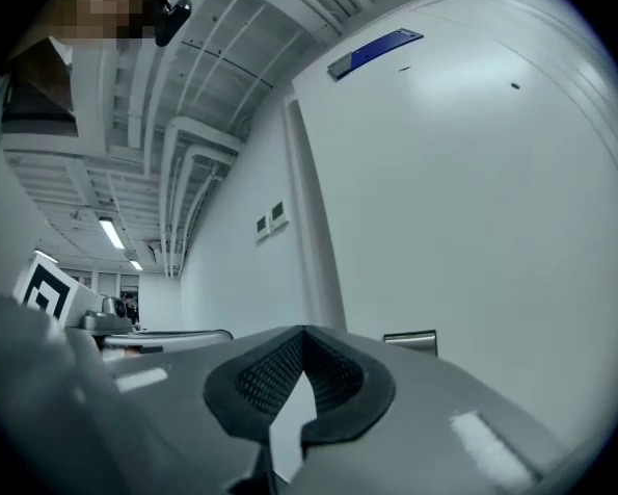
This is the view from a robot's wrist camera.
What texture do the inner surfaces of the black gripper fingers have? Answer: They have a fine, bumpy, grid-like texture.
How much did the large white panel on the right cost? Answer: I can't tell its price from the photo.
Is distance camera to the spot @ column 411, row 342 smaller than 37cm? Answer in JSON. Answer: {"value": true}
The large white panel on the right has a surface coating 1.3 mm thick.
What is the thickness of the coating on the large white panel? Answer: 1.3 mm
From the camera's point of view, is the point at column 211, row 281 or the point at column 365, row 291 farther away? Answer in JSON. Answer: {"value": "point at column 211, row 281"}
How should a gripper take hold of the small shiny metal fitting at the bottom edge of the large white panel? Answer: Line up with it slowly and grip it gently so the shiny metal doesn't get scratched.
